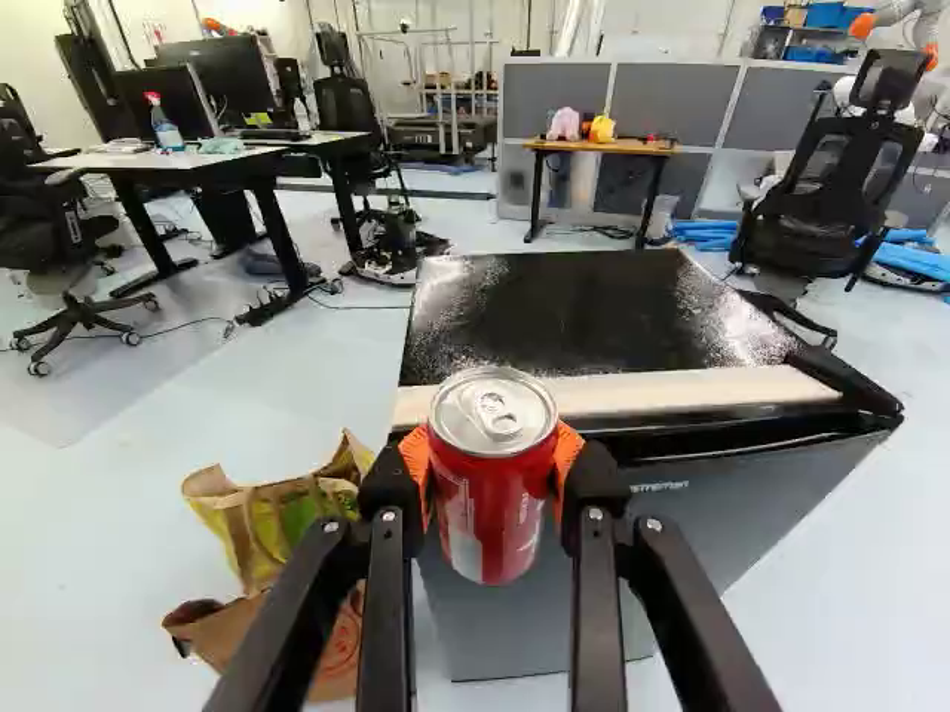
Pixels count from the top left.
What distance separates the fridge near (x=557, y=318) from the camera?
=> 44.7 centimetres
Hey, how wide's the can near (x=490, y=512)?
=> 4.7 centimetres
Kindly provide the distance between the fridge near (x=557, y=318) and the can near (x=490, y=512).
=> 33.3 centimetres
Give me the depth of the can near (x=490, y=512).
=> 15.1 centimetres
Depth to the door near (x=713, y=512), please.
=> 37.5 centimetres
